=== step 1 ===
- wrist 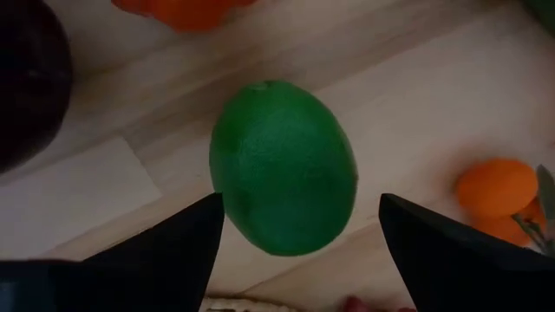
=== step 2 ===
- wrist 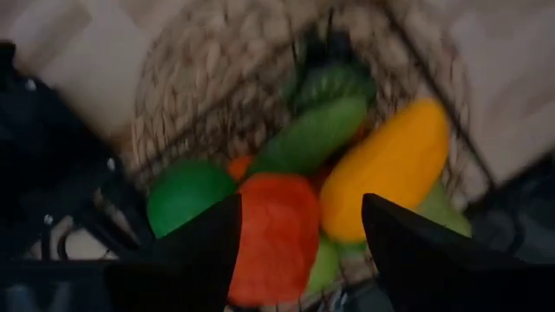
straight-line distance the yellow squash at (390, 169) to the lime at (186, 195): 13.3 cm
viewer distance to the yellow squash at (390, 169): 17.7 cm
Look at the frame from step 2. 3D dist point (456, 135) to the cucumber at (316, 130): 21.1 cm
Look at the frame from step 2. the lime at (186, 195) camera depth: 18.7 cm
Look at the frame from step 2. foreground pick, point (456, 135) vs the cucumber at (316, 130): The cucumber at (316, 130)
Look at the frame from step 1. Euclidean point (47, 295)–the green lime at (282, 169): 8.1 cm
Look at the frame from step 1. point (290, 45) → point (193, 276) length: 11.8 cm
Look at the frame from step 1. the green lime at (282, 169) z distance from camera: 10.9 cm
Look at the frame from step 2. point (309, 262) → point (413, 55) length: 23.7 cm
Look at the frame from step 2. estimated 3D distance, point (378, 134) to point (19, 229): 40.4 cm
